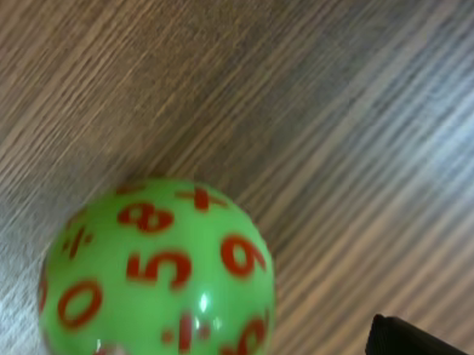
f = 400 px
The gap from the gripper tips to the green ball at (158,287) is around 20mm.
